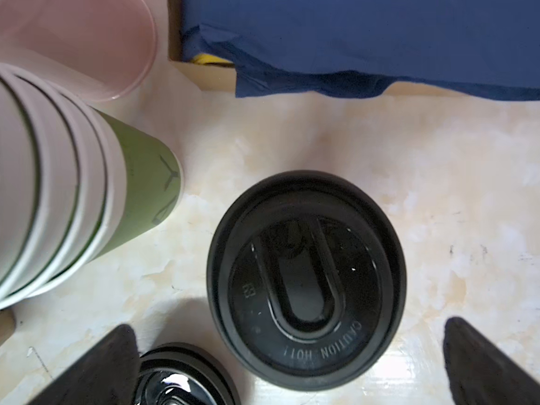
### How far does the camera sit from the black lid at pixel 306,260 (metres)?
0.129 metres

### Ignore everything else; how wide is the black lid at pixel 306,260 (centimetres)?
8.7 centimetres

